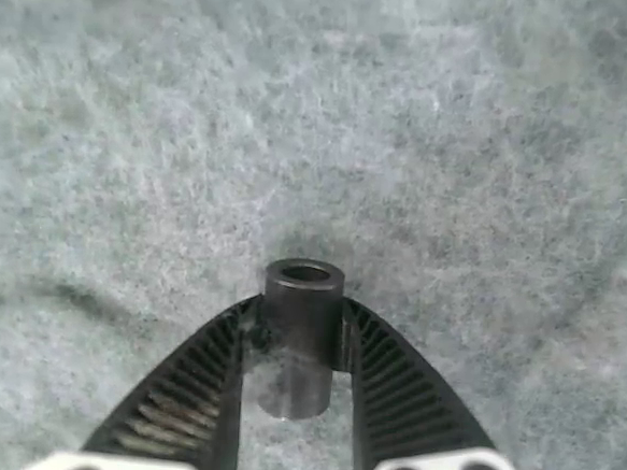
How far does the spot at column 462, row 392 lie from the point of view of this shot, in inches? Depth: 5.4 in.
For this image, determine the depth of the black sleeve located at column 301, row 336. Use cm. Somewhere near 11.2 cm.
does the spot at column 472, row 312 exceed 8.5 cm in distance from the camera yes
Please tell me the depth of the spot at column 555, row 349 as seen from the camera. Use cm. The depth is 13.5 cm.
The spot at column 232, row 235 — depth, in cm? The depth is 12.9 cm.
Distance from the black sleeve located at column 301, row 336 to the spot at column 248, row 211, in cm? About 3.6 cm.
